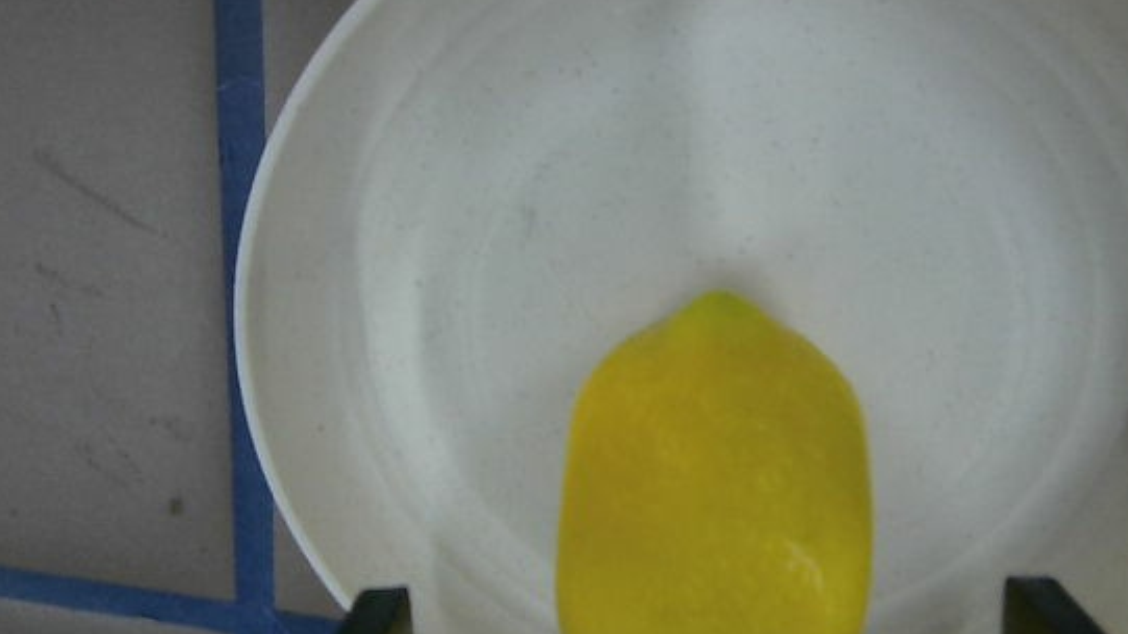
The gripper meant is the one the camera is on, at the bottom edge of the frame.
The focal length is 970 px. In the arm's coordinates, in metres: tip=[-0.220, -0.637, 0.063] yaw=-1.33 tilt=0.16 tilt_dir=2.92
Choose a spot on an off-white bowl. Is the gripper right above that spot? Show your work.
Off-white bowl: pixel (830, 71)
Spot straight below the gripper: (701, 603)
Gap right in the picture ≈ 0.025 m
Gap up in the picture ≈ 0.082 m
Picture right, in the arm's axes = (cos(yaw), sin(yaw)) = (cos(-1.33), sin(-1.33)) = (0.238, -0.971)
Picture up, in the arm's axes = (-sin(yaw), cos(yaw)) = (0.971, 0.238)
Move = gap right × picture right + gap up × picture up = 0.025 × (0.238, -0.971) + 0.082 × (0.971, 0.238) = (0.086, -0.005) m
New position = tip + move = (-0.220, -0.637) + (0.086, -0.005) = (-0.134, -0.642) m
Distance to move = √(0.086² + (-0.005)²) = 0.086 m
Lined up (within 0.02 m)? 0.086 ≥ 0.02, so no
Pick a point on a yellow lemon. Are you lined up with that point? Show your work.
Yellow lemon: pixel (716, 505)
Spot straight below the gripper: (701, 603)
Gap right in the picture ≈ 0.003 m
Gap up in the picture ≈ 0.020 m
Picture right, in the arm's axes = (cos(yaw), sin(yaw)) = (cos(-1.33), sin(-1.33)) = (0.238, -0.971)
Picture up, in the arm's axes = (-sin(yaw), cos(yaw)) = (0.971, 0.238)
Move = gap right × picture right + gap up × picture up = 0.003 × (0.238, -0.971) + 0.020 × (0.971, 0.238) = (0.020, 0.002) m
New position = tip + move = (-0.220, -0.637) + (0.020, 0.002) = (-0.200, -0.635) m
Distance to move = √(0.020² + 0.002²) = 0.02010 m
Lined up (within 0.02 m)? 0.02010 ≥ 0.02, so no
